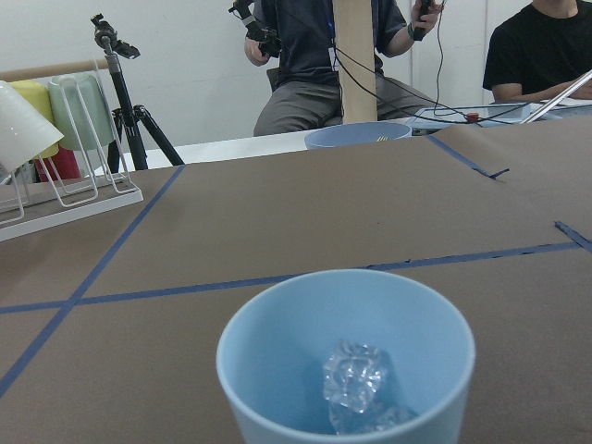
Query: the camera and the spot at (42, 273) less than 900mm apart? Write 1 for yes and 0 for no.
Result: 1
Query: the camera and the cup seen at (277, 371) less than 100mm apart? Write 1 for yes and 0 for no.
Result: 0
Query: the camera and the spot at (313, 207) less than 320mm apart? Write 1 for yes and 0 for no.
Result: 0
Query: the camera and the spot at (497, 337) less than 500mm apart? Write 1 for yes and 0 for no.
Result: 1
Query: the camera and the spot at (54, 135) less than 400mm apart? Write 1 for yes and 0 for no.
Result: 0
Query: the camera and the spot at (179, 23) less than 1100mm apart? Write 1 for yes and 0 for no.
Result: 0
